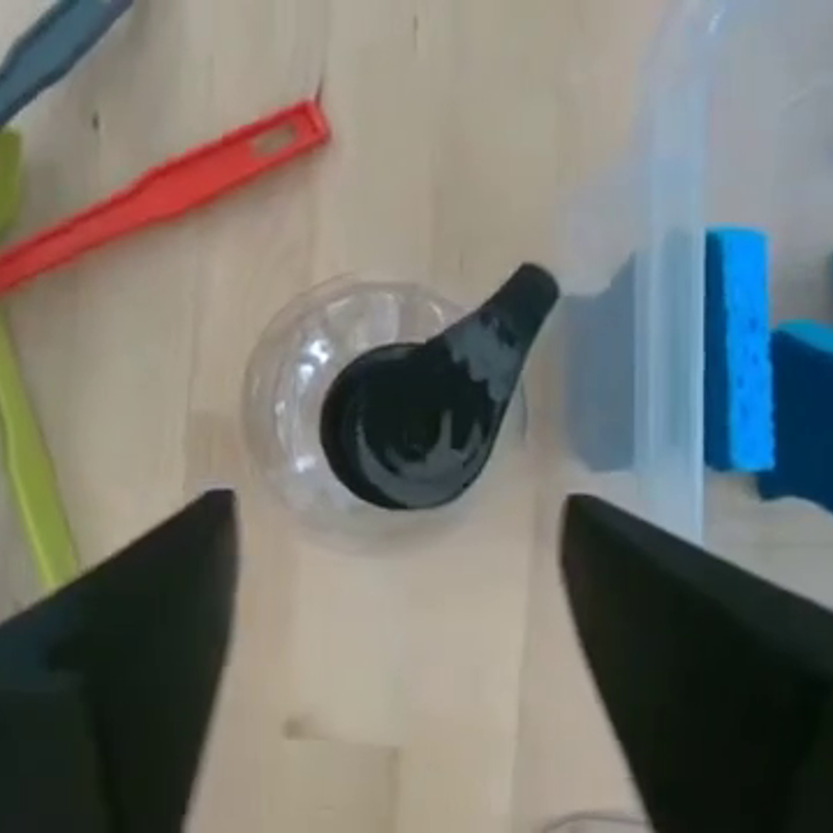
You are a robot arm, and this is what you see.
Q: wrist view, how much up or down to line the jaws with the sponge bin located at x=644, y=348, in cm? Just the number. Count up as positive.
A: 1.3
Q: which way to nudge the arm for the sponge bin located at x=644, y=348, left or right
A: right
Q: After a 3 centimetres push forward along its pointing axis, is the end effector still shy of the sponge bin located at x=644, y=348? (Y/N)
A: Y.
